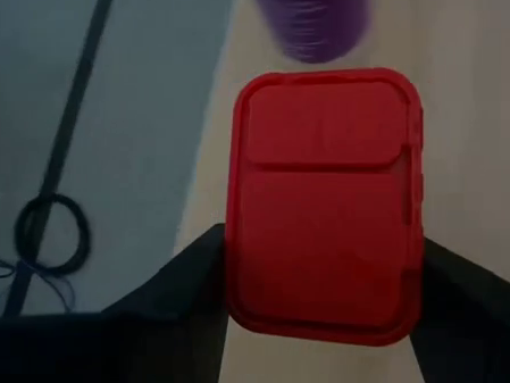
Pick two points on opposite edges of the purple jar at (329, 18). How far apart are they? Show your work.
True size ≈ 4.3 cm
Opposite edges: (266, 18), (367, 18)
Size in the image = 367 - 266 = 101 px
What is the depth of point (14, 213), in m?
1.317
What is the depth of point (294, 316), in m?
0.080
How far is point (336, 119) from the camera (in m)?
0.084
